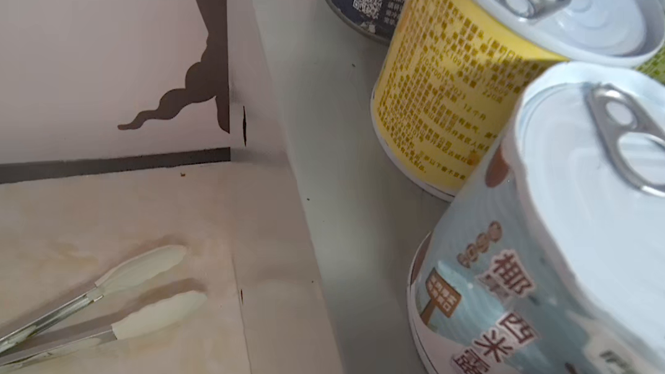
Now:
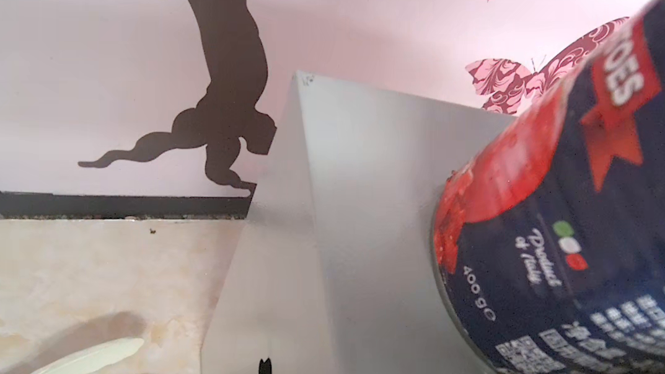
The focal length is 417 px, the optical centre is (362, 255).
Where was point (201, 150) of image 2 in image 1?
[211, 102]
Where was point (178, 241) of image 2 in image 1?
[204, 179]
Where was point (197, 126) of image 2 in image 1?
[204, 79]
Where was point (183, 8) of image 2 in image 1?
out of view
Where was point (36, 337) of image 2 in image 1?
[104, 257]
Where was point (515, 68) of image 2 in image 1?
out of view
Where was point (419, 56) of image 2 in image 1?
out of view
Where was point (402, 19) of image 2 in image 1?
out of view
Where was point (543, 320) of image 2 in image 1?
out of view
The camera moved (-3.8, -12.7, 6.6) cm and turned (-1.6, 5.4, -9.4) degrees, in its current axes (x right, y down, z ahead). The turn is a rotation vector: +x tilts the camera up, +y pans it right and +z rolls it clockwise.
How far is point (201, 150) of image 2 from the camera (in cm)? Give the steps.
Same point in image 1: (211, 102)
Lens distortion: small, but non-square pixels can throw off triangulation
Depth by eye ≈ 44.6 cm
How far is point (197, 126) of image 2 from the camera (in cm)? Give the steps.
Same point in image 1: (204, 79)
Lens distortion: small, but non-square pixels can throw off triangulation
Depth by eye ≈ 41.9 cm
